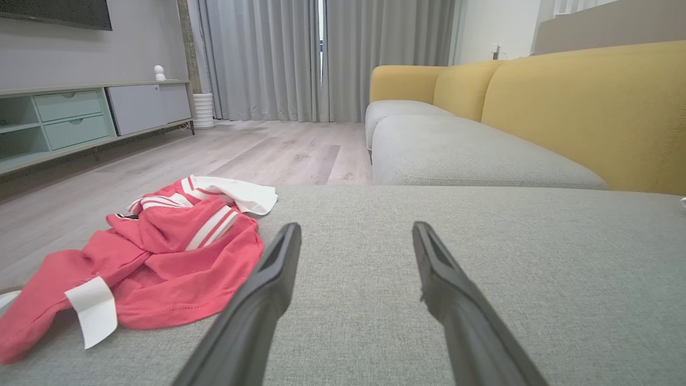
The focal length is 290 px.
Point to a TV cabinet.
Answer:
[69,123]

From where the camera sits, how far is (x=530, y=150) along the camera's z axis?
84.8 cm

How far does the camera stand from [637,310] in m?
0.214

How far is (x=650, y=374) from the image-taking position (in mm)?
169

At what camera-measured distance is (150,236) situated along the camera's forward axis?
0.938 ft

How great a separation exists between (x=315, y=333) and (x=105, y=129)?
230.9cm

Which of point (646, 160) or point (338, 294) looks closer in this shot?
point (338, 294)

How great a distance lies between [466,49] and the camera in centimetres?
285.4

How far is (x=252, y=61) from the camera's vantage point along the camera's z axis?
3.614 metres

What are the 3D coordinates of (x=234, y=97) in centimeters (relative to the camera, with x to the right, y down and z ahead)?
(-137.9, -122.4, 376.0)

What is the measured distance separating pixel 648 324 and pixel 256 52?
404.2 centimetres

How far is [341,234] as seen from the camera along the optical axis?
0.328 m

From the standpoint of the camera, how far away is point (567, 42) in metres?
1.372

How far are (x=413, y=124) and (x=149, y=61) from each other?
2.691m

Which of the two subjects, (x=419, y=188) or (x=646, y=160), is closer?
(x=419, y=188)

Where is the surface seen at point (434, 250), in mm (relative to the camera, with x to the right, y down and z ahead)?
(29, 18, 88)

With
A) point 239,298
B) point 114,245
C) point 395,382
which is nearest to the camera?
point 239,298

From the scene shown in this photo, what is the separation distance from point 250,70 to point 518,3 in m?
2.933
